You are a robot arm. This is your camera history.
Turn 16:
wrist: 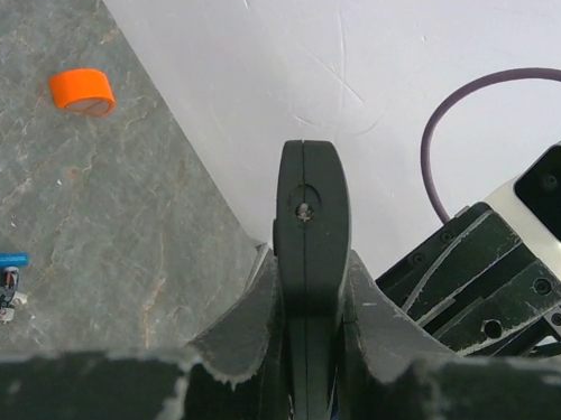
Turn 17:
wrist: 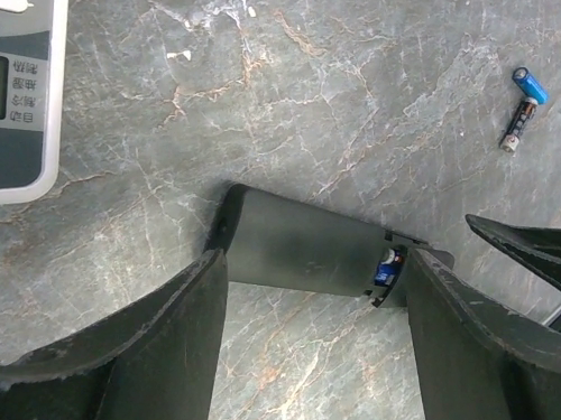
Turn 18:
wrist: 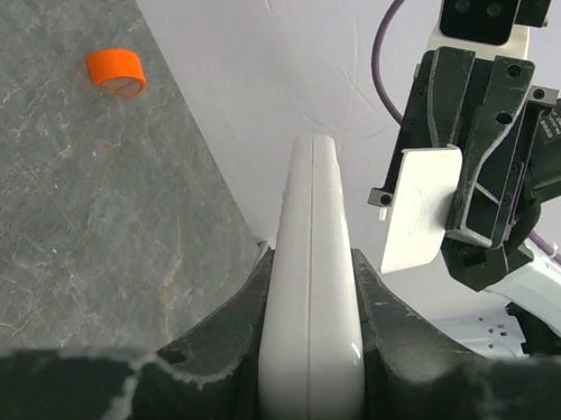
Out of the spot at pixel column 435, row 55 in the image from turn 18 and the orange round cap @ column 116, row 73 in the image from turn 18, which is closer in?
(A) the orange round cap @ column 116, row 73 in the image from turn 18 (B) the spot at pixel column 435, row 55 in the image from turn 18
(B) the spot at pixel column 435, row 55 in the image from turn 18
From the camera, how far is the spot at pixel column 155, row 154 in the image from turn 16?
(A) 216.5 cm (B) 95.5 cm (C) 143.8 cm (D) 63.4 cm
(D) 63.4 cm
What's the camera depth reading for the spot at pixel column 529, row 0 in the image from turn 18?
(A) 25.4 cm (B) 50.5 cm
(A) 25.4 cm
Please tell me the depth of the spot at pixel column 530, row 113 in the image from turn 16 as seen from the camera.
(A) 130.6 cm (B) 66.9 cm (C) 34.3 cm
(B) 66.9 cm
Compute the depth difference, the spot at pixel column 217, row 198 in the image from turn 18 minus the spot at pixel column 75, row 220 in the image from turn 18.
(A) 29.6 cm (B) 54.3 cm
(A) 29.6 cm
